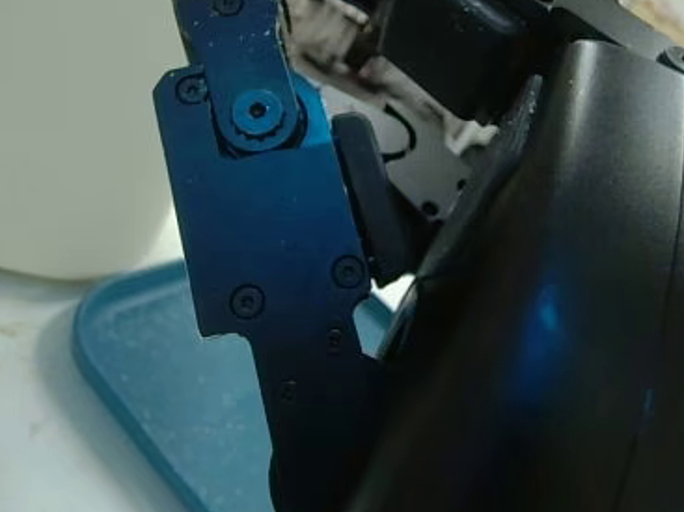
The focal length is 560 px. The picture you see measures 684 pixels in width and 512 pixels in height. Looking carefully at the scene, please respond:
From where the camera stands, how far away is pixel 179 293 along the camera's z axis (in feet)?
0.985

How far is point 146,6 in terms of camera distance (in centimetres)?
19.8

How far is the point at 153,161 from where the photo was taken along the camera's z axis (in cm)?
24.4

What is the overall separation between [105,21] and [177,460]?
169mm

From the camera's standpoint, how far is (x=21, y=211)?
24.3 centimetres

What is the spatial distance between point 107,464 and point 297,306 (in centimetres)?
18.6

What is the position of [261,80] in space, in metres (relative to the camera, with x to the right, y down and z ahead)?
(-0.011, -0.023, 0.072)

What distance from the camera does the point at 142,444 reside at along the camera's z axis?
0.233 meters

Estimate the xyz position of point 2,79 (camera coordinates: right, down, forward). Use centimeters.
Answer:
(-12.4, -6.5, 20.9)

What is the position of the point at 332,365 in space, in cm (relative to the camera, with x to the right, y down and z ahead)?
(-0.1, 1.3, 7.3)

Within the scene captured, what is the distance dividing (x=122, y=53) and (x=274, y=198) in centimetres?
16.9

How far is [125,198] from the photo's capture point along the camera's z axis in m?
0.252

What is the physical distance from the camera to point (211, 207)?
0.073 metres

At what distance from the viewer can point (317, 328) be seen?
7.3cm

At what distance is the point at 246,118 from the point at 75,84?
6.83 inches

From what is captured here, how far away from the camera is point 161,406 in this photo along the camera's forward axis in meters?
0.251

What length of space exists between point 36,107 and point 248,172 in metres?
0.183

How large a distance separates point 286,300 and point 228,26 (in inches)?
1.46
